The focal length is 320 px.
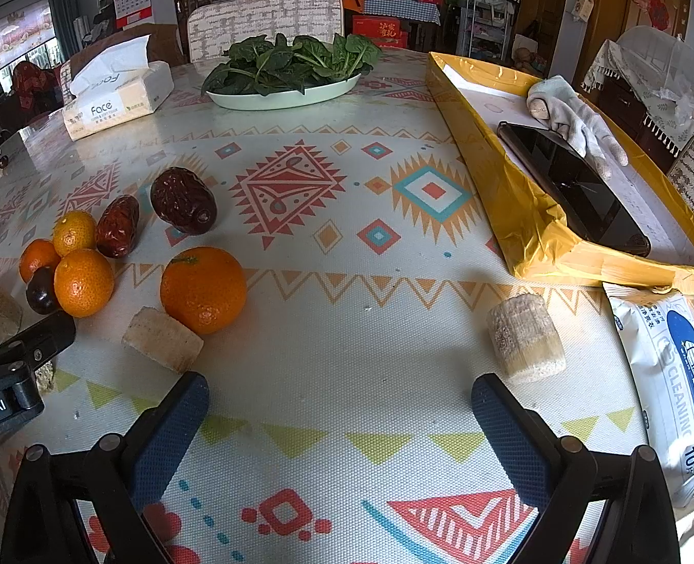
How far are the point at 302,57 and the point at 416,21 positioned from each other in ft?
8.52

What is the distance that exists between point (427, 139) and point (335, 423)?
0.22 metres

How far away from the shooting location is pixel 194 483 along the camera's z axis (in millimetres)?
88

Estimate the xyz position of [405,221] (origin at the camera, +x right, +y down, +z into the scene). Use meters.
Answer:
(0.032, -0.033, 0.169)

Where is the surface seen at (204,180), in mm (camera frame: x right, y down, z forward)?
(-98, -71, 194)

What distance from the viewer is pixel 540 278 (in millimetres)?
140

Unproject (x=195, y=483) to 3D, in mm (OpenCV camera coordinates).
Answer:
(-55, 74, 88)

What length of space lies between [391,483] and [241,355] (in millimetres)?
76

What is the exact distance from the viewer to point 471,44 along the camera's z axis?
103.16 inches

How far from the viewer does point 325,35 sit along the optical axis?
61.2cm

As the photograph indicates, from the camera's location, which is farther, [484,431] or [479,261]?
[479,261]

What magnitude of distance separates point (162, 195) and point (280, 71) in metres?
0.17

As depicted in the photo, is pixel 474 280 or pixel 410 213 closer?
pixel 474 280

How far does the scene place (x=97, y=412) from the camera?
99mm

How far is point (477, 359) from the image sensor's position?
0.397 feet

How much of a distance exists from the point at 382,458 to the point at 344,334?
5.2 cm

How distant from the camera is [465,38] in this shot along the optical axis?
258.5cm

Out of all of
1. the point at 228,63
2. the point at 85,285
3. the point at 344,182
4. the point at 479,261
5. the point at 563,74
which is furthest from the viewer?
the point at 563,74

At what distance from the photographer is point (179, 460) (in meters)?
0.08

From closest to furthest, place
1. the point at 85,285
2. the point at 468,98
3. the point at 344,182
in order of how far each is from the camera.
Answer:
the point at 85,285 → the point at 344,182 → the point at 468,98

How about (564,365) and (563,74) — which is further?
(563,74)

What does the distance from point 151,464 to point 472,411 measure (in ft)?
0.36

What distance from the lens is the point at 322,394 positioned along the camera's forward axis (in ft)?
0.37
